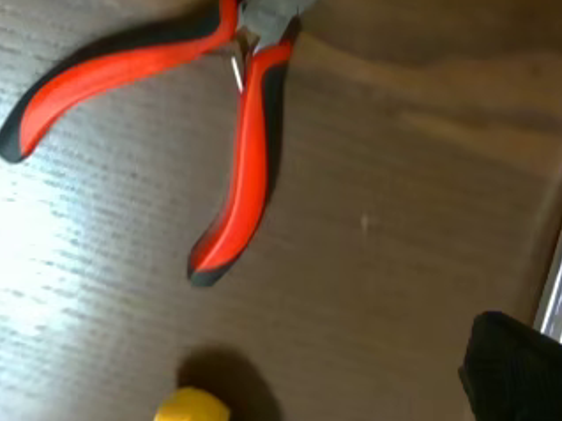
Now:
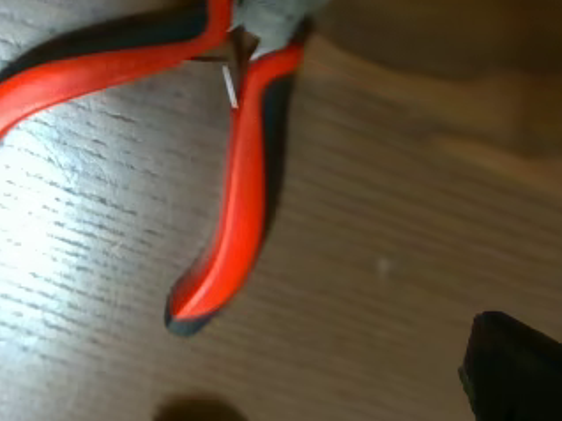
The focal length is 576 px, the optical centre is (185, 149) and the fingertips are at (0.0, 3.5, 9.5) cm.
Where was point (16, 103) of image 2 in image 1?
[68, 91]
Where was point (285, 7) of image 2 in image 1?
[278, 11]
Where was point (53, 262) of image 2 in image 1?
[92, 231]
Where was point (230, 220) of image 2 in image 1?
[239, 187]
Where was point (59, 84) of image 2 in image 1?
[101, 75]
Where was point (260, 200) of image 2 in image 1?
[263, 170]
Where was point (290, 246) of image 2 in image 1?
[288, 209]
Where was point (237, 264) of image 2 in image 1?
[245, 226]
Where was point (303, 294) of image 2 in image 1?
[300, 252]
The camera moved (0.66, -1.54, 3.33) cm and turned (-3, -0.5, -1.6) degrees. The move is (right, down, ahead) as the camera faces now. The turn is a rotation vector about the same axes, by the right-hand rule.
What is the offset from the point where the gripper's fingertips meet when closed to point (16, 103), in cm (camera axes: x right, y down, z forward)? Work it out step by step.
Match in image 1: (68, 91)
Lens distortion: small
Corrected for the turn = (68, 91) rotated by (3, 0.5, 1.6) degrees = (75, 57)
Shift in x = 75 - 16 = 59 px
Pixels from centre = 75 - 185 = -110 px
Depth = (focal length * move right - pixels from centre * move ahead) / shift = (576 * 0.66 - (-110) * 3.33) / 59 = (380.16 - (-366.3)) / 59 = 746.46 / 59 = 12.7 cm
Right of the camera = (x - centre x) * depth / focal length = (16 - 185) * 12.7 / 576 = -3.7 cm
Down from the camera = (y - centre y) * depth / focal length = (103 - 149) * 12.7 / 576 = -1.0 cm
Offset = (right, down, depth) - fingertips = (-3.7, -1.0, 12.7) - (0.0, 3.5, 9.5) = (-3.7, -4.5, 3.2) cm
Would the fingertips close on that exact spot? no
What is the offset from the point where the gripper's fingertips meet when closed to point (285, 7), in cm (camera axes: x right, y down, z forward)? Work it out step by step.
Match in image 1: (278, 11)
Lens distortion: small
Corrected for the turn = (278, 11) rotated by (3, 0.5, 1.6) degrees = (289, -19)
Shift in y = -19 - 7 = -26 px
Pixels from centre = -19 - 149 = -168 px
Depth = (focal length * move down - pixels from centre * move ahead) / shift = (576 * (-1.54) - (-168) * 3.33) / (-26) = (-887.04 - (-559.44)) / (-26) = -327.6 / (-26) = 12.6 cm
Right of the camera = (x - centre x) * depth / focal length = (285 - 185) * 12.6 / 576 = 2.2 cm
Down from the camera = (y - centre y) * depth / focal length = (7 - 149) * 12.6 / 576 = -3.1 cm
Offset = (right, down, depth) - fingertips = (2.2, -3.1, 12.6) - (0.0, 3.5, 9.5) = (2.2, -6.6, 3.1) cm
Would the fingertips close on that exact spot? no
